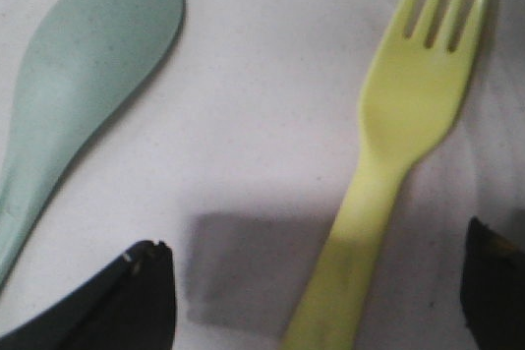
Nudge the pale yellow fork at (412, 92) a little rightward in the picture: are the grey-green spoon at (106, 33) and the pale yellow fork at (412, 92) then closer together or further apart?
Further apart.
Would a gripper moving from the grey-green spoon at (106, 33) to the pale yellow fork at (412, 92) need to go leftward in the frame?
No.
